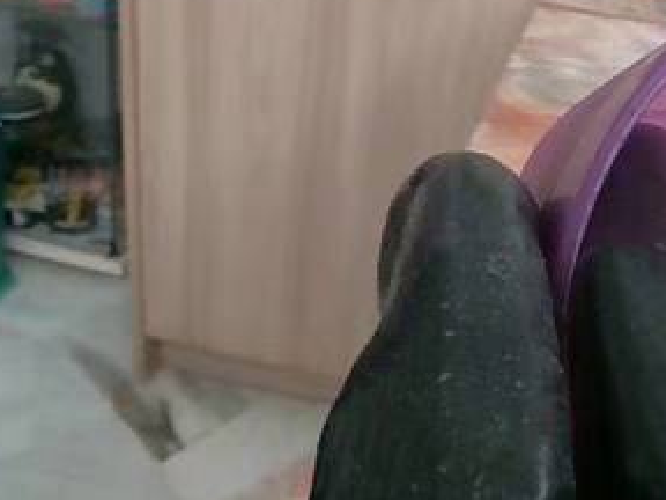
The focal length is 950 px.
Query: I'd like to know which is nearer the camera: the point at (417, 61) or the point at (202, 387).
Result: the point at (417, 61)
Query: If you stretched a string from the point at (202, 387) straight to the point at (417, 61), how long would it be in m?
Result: 0.6 metres
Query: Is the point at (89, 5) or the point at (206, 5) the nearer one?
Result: the point at (206, 5)
